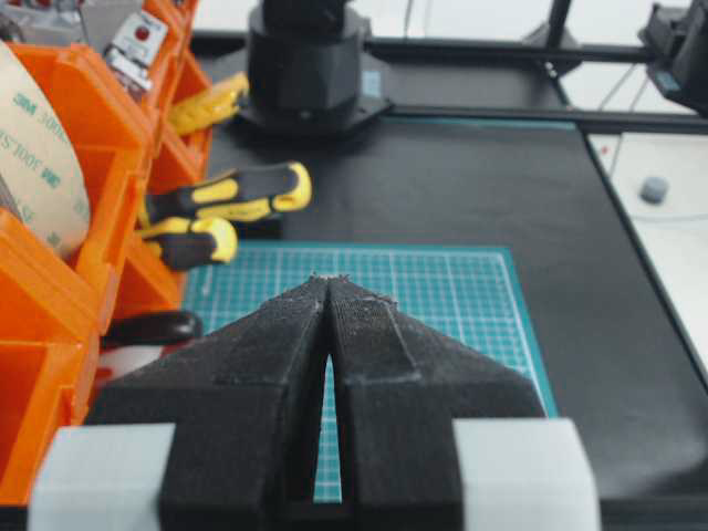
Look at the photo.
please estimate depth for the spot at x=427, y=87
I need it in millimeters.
I'd say 828 millimeters.
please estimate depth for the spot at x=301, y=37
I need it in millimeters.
I'd say 691 millimeters.
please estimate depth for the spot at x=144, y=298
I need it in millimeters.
I'd say 351 millimeters.
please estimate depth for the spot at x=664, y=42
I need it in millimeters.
I'd say 863 millimeters.
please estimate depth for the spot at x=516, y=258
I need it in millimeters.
I'd say 616 millimeters.
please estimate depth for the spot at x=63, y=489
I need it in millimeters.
I'd say 63 millimeters.
